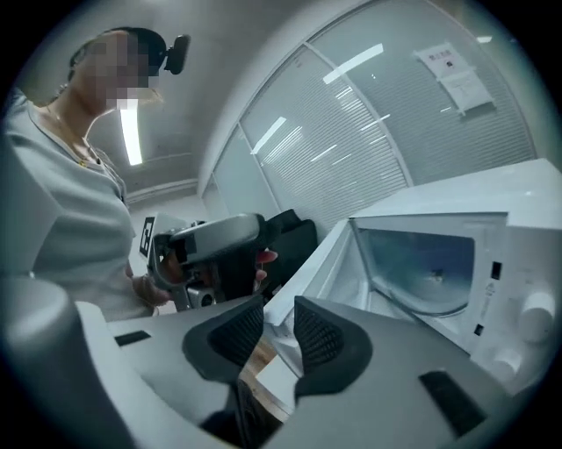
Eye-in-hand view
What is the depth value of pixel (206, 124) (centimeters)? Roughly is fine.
171 cm

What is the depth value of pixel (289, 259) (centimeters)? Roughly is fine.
120 cm

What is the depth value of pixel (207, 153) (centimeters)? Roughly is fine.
196 cm

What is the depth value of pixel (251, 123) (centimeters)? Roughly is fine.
119 cm

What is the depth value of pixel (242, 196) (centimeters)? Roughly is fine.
171 cm

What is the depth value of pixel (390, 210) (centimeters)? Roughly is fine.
22 cm

